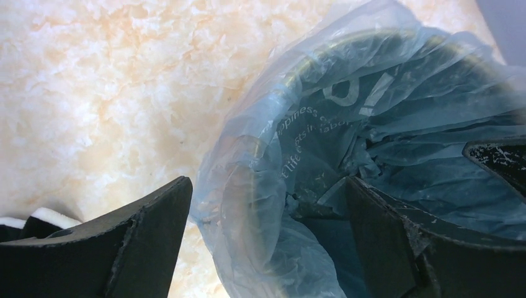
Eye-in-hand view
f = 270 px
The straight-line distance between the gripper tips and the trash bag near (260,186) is 4 mm.
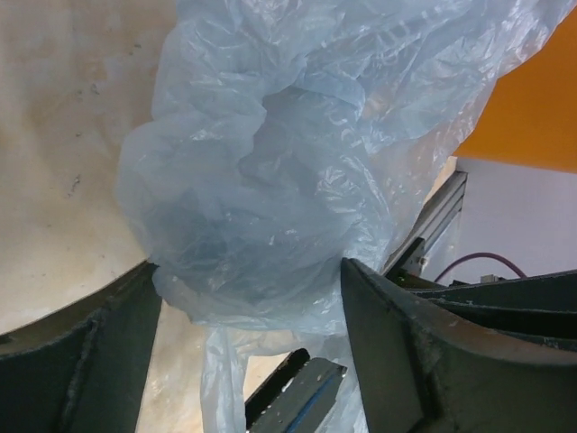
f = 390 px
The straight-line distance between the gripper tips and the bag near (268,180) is 35 mm.
